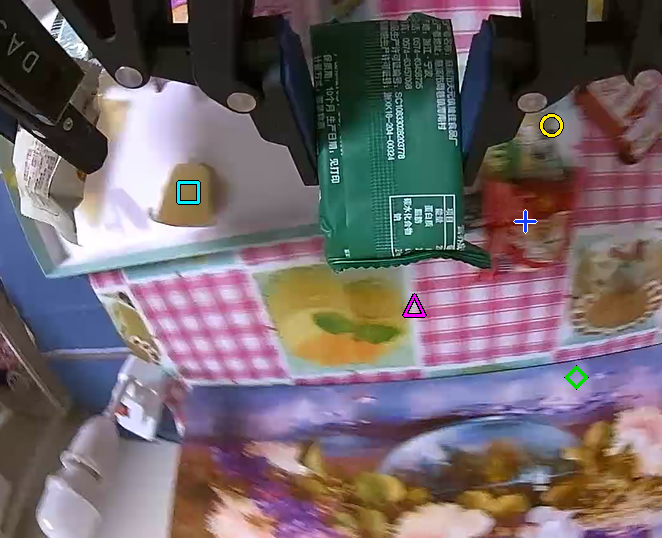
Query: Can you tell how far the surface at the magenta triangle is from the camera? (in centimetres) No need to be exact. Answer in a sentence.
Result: In camera coordinates, the surface at the magenta triangle has a depth of 30cm.
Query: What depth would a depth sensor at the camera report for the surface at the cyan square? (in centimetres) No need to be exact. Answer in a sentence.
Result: The surface at the cyan square lies at roughly 24cm from the camera.
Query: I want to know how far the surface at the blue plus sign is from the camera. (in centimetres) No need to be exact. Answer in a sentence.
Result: The surface at the blue plus sign appears at a camera distance of 20cm.
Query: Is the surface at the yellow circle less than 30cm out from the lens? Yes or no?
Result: Yes.
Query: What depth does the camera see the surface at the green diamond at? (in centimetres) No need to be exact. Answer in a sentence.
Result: The z-distance from the camera to the surface at the green diamond is 30cm.
